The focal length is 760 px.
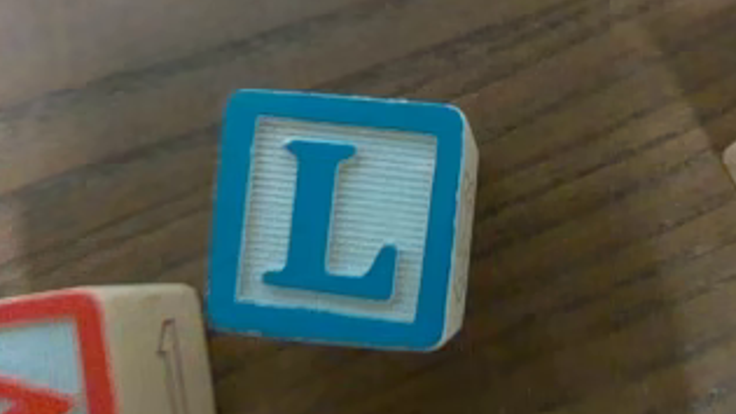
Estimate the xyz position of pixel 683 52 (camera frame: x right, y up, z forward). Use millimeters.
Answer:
(50, 25, 118)

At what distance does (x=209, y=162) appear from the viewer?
0.432ft

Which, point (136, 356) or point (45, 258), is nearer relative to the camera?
point (136, 356)

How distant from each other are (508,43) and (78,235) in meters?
0.079

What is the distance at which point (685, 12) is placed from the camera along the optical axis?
0.119 meters

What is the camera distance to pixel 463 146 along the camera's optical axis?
0.093m

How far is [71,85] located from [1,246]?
30mm

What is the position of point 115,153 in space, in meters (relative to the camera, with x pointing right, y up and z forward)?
(-0.042, 0.009, 0.135)

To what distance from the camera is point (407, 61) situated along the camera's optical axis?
12.7 centimetres

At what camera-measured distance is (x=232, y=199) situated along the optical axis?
0.097 m

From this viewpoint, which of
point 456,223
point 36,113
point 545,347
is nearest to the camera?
point 456,223

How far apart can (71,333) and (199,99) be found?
48mm

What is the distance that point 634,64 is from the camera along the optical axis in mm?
119

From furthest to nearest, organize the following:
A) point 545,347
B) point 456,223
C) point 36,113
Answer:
point 36,113
point 545,347
point 456,223

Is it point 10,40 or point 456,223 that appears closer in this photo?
point 456,223

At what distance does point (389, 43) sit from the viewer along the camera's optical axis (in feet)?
0.419

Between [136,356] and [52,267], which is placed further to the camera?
[52,267]

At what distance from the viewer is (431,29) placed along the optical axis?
127 millimetres

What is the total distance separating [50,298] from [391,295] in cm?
4.4

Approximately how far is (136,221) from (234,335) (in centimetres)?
2.6

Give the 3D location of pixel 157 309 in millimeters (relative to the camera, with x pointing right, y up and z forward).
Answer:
(-30, -15, 113)

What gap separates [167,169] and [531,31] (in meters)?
0.064

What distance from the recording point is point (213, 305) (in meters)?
0.097
